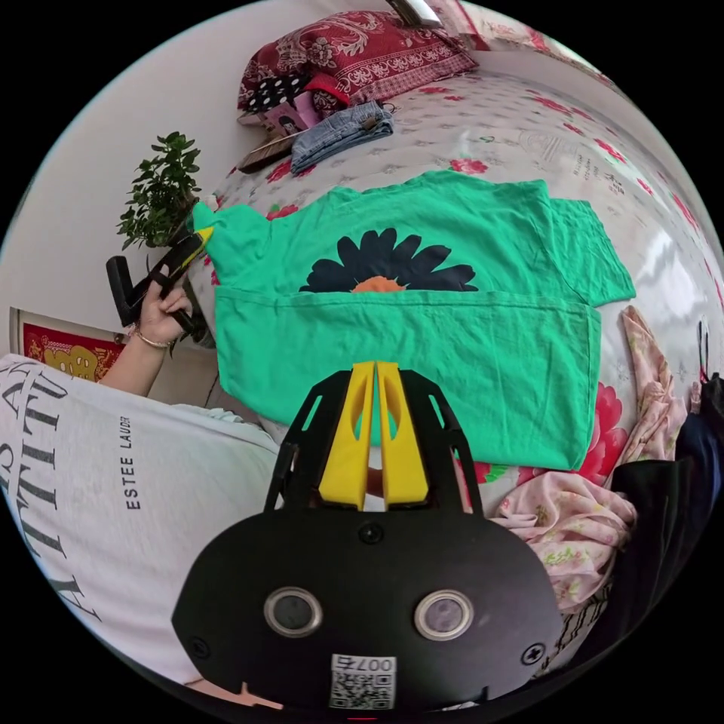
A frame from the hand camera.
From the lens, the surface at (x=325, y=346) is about 39 centimetres away.
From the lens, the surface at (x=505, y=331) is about 28 centimetres away.
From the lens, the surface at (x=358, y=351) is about 36 centimetres away.
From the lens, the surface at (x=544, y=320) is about 25 centimetres away.
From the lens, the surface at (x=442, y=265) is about 33 centimetres away.
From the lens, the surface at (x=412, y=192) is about 37 centimetres away.
